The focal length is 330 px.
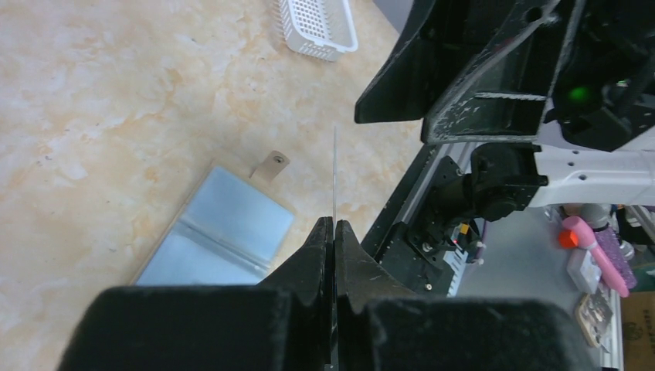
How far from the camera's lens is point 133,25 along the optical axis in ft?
1.110

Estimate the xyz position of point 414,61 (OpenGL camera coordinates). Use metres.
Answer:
(0.051, 0.077, -0.207)

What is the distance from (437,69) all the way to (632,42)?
0.099 m

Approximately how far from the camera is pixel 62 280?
24.1 cm

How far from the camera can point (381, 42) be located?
586 millimetres

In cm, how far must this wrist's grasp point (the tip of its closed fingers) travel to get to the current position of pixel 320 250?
4.7

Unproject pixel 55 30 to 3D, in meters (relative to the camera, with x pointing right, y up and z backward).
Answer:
(-0.249, 0.139, -0.296)

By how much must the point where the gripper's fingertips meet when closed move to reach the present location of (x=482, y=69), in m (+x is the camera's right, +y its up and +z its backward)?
(0.072, 0.075, -0.011)

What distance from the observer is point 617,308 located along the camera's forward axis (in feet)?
2.399

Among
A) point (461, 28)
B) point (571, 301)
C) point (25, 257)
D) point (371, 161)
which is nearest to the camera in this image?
point (461, 28)

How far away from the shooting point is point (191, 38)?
0.371 metres

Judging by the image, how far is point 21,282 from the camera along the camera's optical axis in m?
0.229

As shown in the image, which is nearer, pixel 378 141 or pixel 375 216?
pixel 375 216

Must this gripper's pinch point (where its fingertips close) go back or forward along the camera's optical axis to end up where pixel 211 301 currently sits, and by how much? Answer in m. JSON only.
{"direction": "back", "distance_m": 0.117}

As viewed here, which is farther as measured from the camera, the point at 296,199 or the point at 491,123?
the point at 296,199

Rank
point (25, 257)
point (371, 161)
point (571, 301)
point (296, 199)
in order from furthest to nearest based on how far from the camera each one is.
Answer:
point (571, 301) > point (371, 161) > point (296, 199) > point (25, 257)

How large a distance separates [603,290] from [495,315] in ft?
3.020

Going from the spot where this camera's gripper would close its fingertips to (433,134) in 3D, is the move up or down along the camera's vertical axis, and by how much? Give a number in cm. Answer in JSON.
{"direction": "up", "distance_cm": 4.4}

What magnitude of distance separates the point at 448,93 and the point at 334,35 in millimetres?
387

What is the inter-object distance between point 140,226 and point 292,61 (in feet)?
0.928

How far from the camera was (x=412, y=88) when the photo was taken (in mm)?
213

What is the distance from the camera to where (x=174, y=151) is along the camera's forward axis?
12.57 inches

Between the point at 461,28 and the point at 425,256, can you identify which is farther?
the point at 425,256

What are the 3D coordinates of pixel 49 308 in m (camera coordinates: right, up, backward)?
(-0.200, -0.086, -0.233)

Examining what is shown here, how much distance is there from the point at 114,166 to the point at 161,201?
0.158 feet

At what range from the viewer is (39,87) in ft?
0.900

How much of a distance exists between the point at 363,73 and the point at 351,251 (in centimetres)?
47.0
